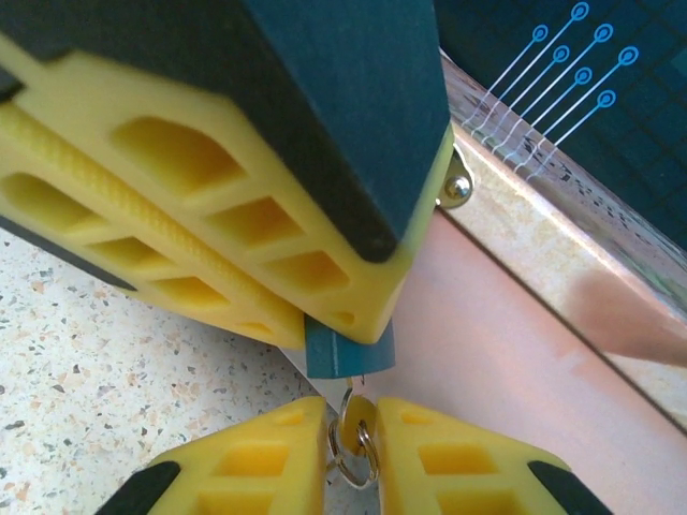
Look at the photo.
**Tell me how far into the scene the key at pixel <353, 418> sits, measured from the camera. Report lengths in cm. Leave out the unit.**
9.2

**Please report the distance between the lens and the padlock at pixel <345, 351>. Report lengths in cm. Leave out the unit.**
7.4

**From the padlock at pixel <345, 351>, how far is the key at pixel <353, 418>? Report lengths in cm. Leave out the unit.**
2.6

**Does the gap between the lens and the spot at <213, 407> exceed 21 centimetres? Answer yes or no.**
No

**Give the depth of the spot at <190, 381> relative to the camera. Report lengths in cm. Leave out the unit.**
15.7

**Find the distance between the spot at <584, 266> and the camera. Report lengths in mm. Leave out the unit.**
90

